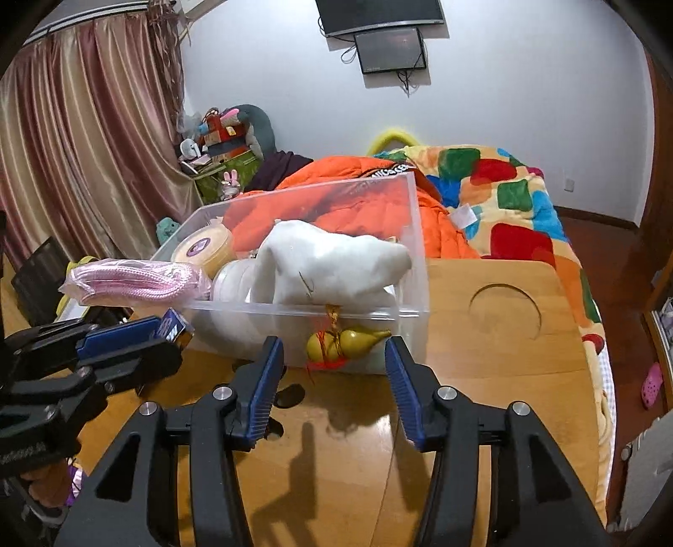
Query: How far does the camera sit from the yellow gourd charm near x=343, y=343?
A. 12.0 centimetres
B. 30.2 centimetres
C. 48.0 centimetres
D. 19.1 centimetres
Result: A
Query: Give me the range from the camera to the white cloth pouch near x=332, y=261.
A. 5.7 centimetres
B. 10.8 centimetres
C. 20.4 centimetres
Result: B
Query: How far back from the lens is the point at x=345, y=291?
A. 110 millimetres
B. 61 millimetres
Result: A
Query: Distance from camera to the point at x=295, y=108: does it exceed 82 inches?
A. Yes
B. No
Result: B
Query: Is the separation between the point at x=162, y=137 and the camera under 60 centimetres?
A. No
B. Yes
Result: A
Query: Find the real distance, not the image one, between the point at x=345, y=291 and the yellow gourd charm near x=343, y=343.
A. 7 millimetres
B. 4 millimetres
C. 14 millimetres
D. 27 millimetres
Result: D
